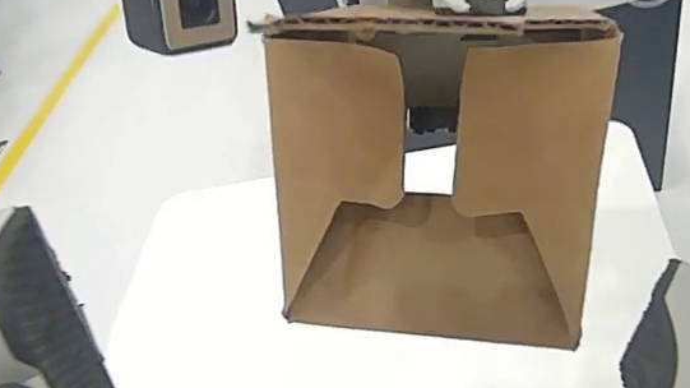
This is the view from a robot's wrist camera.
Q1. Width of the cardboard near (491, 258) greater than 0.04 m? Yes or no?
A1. Yes

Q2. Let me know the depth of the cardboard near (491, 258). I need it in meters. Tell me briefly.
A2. The depth is 0.158 m.

